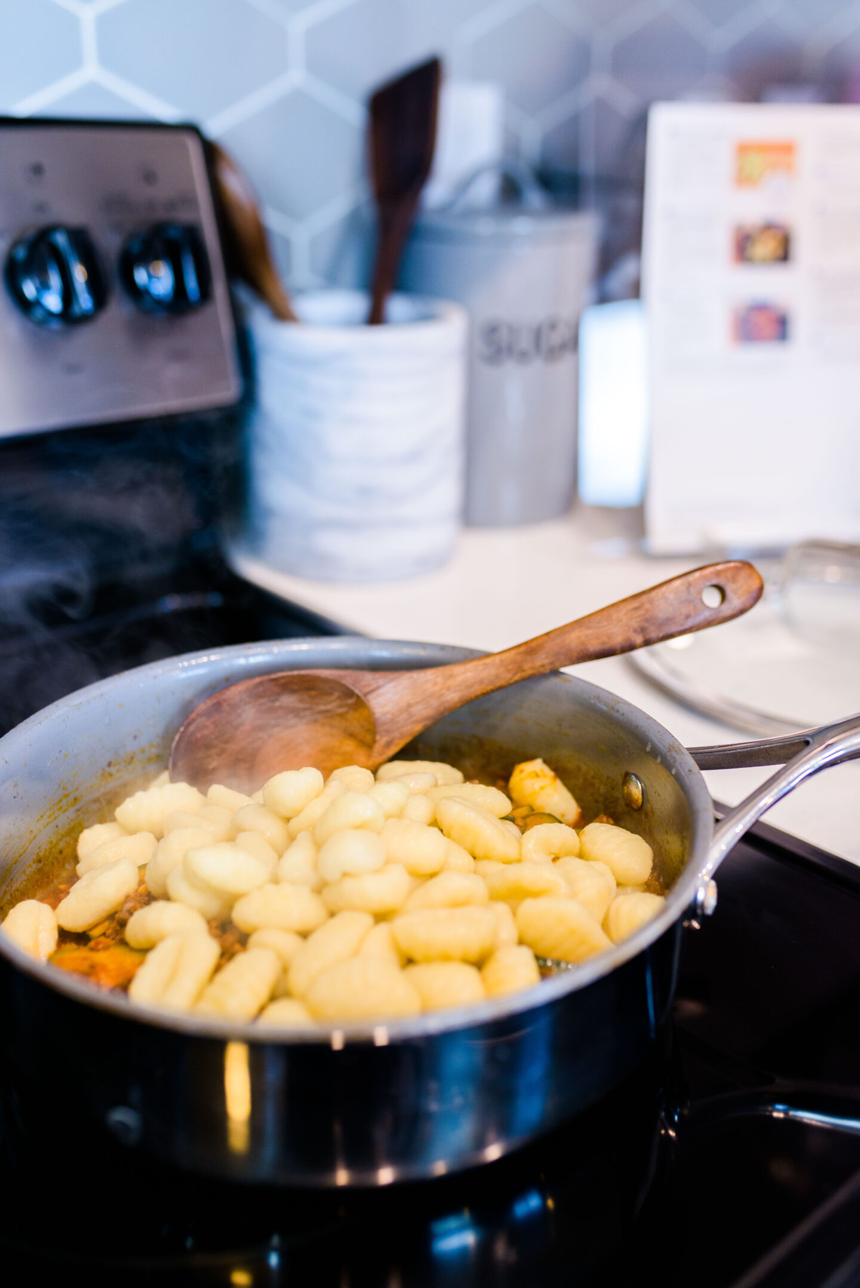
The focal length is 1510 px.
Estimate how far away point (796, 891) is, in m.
0.643
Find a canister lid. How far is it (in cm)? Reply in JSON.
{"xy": [503, 214], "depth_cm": 95.6}
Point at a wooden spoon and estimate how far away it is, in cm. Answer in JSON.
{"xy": [428, 695], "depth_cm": 65.2}
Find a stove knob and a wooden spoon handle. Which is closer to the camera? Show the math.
Stove knob: at (165, 268), depth ≈ 79.0 cm
Wooden spoon handle: at (579, 640), depth ≈ 63.9 cm
Compare the depths: 63.9 < 79.0
Answer: wooden spoon handle
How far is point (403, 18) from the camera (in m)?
0.947
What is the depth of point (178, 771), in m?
0.654
